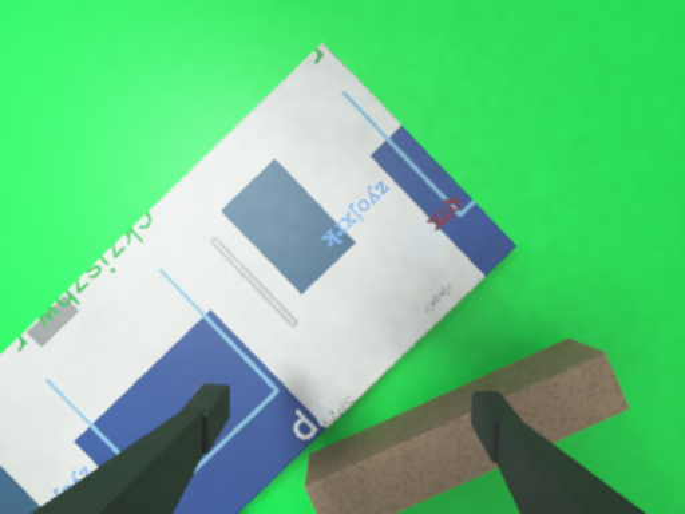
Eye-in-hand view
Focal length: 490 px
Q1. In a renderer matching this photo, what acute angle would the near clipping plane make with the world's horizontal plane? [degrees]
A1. 1

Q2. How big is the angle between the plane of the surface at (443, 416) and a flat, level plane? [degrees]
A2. 89

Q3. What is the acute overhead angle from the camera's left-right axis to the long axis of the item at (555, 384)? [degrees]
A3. 24

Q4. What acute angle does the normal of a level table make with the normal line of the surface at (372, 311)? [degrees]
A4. 0

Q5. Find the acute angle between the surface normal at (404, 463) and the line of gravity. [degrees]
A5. 0

